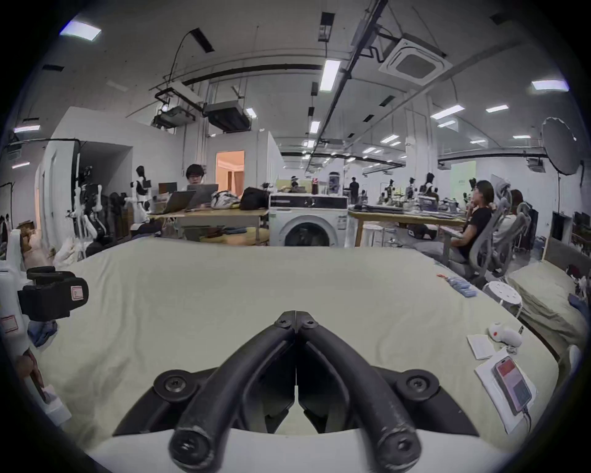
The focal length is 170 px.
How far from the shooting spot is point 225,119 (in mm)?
4326

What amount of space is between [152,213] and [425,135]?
7.711 metres

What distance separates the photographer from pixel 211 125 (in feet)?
17.325

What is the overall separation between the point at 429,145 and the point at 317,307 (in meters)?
7.281

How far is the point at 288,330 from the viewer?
8.7cm

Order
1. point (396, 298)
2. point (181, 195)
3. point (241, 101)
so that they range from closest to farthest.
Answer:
point (396, 298), point (181, 195), point (241, 101)

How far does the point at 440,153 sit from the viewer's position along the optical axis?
16.633ft

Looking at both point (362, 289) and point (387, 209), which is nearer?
point (362, 289)

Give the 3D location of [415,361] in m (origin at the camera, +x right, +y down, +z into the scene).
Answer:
(0.241, 0.250, 0.235)

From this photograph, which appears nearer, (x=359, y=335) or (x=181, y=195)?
(x=359, y=335)

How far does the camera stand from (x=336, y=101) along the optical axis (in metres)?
4.081

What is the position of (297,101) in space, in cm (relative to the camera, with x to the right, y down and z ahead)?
(11.5, -616.1, 643.4)

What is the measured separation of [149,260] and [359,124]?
952.6cm

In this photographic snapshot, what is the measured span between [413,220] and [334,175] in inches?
29.82

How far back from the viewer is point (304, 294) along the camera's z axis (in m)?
0.514

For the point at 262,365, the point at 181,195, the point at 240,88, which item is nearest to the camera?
the point at 262,365

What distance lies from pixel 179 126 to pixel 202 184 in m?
5.590

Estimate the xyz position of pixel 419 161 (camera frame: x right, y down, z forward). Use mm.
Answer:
(4442, -2674, 4846)

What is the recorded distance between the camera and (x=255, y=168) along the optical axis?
5828 mm

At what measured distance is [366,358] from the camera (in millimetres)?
270

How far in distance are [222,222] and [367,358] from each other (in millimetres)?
1324

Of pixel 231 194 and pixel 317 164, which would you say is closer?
pixel 231 194

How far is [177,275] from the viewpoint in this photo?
1.884 ft
